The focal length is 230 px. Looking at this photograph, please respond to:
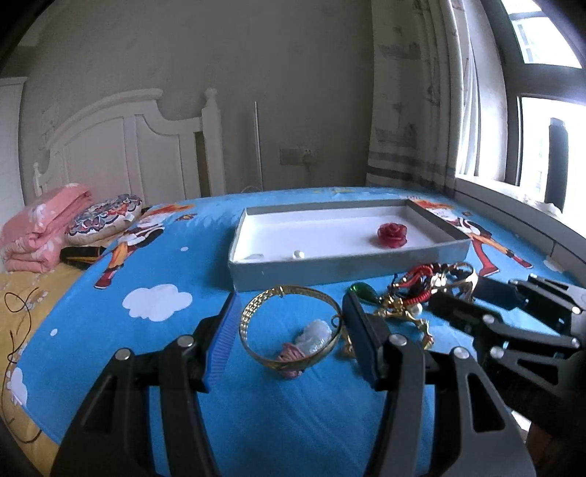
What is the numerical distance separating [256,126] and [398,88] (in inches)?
23.58

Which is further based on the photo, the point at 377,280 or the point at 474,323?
the point at 377,280

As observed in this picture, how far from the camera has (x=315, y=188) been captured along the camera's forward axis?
0.576 metres

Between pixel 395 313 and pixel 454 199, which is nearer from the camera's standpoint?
pixel 395 313

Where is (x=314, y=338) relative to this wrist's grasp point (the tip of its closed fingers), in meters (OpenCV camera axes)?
(0.016, 0.034, 0.018)

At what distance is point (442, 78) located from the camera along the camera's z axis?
0.405 metres

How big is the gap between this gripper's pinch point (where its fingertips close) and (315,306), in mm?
71

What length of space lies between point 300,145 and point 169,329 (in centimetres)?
98.5

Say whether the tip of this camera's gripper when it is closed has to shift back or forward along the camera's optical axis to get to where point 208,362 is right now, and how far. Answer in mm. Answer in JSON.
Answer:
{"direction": "back", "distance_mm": 61}

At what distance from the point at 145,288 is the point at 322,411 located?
0.226 m

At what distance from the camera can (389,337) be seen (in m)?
0.075

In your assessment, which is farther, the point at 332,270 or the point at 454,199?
the point at 454,199

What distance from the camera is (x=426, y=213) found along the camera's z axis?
32.4 cm

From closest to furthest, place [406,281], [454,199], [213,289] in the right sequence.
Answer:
[406,281] → [213,289] → [454,199]

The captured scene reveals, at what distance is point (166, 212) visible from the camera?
45.2 cm

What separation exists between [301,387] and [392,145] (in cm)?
82.5

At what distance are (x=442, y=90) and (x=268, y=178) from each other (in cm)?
82.5

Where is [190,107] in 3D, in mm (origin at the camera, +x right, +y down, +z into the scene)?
(-474, -622, 840)

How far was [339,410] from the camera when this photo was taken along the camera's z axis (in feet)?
0.347

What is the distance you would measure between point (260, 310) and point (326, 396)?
0.320 ft

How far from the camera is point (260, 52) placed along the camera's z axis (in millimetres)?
770

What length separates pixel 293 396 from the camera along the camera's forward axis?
4.63 inches

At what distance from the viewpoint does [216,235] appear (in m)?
0.345

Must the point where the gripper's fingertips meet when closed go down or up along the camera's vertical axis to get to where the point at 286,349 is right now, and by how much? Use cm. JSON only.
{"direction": "down", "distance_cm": 3.9}

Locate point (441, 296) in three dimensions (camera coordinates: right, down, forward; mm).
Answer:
(95, 35, 117)

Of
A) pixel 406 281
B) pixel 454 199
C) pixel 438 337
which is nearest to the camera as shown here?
pixel 438 337

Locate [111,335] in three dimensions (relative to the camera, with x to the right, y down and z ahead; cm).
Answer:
(-17.2, 8.9, 15.0)
